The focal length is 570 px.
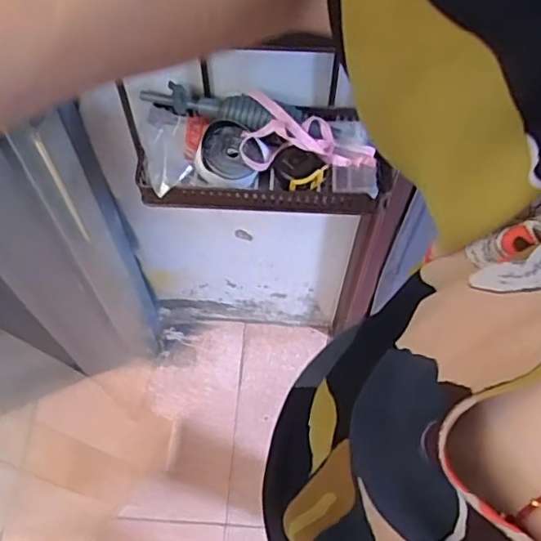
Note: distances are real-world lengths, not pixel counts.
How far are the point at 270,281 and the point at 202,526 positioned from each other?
0.581m

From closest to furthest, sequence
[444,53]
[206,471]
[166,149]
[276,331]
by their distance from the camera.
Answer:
[444,53], [166,149], [206,471], [276,331]

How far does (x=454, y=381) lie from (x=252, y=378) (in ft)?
4.108

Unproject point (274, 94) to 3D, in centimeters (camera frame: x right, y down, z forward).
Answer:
(0.5, -25.1, 81.8)

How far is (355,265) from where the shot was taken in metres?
1.267

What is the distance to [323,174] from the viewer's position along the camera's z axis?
788 mm

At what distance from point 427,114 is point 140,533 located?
127.2 cm

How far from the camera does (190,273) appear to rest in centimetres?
133.3

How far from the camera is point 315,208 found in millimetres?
791

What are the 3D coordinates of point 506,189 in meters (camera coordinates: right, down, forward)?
(0.103, -0.036, 0.251)

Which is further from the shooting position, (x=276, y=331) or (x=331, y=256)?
(x=276, y=331)

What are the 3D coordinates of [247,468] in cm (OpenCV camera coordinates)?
(-5.6, 47.7, 137.9)

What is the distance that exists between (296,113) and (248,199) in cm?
15.3

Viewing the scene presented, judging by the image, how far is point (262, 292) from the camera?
1.399m

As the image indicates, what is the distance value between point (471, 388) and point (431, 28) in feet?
0.483

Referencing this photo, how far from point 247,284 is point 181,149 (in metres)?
0.617

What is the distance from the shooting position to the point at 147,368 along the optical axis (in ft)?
4.817

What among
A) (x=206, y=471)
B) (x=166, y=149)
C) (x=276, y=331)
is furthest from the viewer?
(x=276, y=331)

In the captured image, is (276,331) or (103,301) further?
(276,331)

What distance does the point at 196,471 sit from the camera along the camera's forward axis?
1.373 meters

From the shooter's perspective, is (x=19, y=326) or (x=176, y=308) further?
(x=176, y=308)

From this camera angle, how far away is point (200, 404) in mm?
1444

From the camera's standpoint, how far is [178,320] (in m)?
1.532
